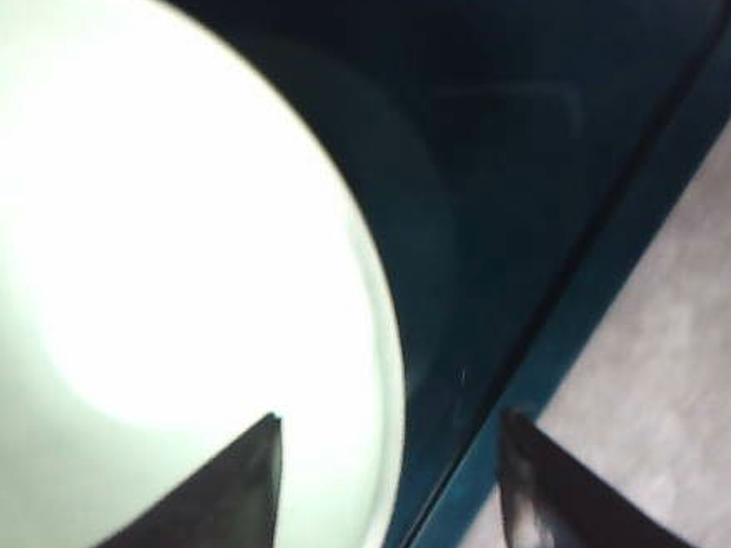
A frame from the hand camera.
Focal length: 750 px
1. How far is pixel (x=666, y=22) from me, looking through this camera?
I'd say 146 mm.
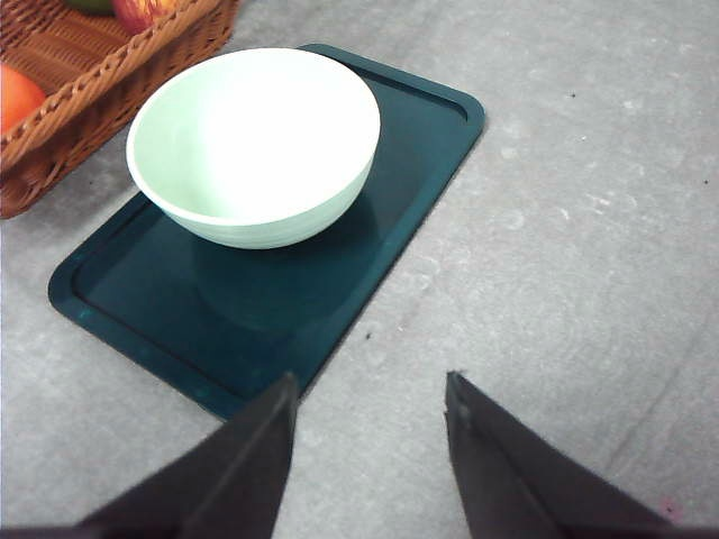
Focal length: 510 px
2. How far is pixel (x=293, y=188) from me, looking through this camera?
I'd say 318 mm.
